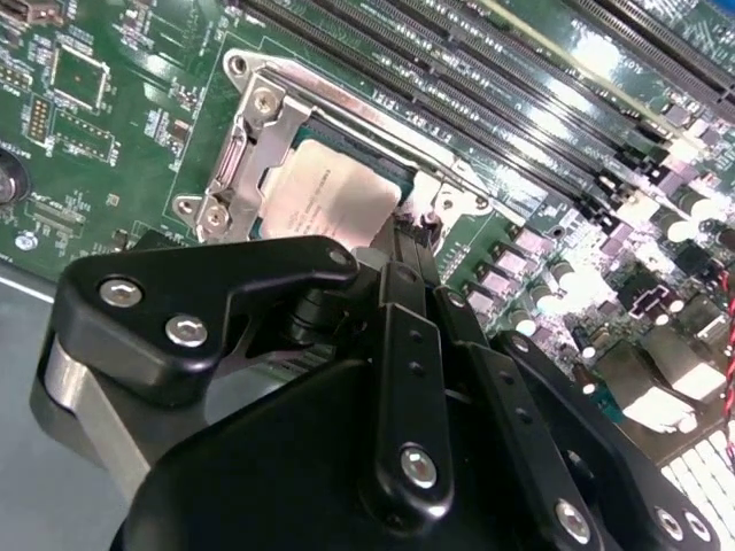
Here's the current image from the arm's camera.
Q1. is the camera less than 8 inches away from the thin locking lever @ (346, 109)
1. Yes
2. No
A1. 1.

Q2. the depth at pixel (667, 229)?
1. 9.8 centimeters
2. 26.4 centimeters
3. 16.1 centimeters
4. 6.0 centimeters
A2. 3.

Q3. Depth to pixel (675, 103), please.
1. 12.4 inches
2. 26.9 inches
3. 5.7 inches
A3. 3.

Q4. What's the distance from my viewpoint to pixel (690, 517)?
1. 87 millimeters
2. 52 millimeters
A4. 1.

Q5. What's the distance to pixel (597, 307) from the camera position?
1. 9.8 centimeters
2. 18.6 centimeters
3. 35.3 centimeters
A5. 2.

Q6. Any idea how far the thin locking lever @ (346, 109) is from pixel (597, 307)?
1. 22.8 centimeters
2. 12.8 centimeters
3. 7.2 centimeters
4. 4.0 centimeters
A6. 2.

